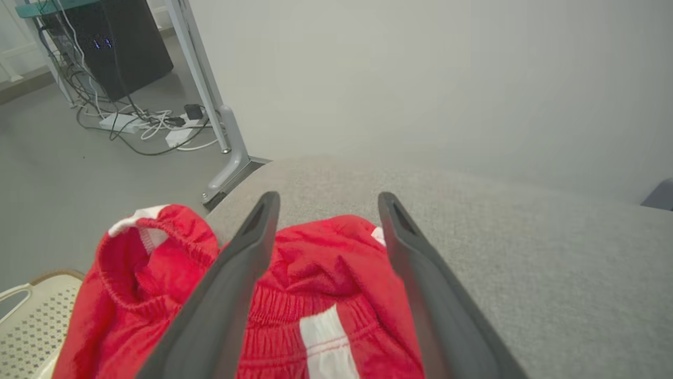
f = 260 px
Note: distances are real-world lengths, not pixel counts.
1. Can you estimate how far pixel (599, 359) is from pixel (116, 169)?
approx. 139.0 centimeters
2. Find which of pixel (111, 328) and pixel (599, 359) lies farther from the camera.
pixel (111, 328)
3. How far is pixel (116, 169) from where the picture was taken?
approx. 103.0 centimeters
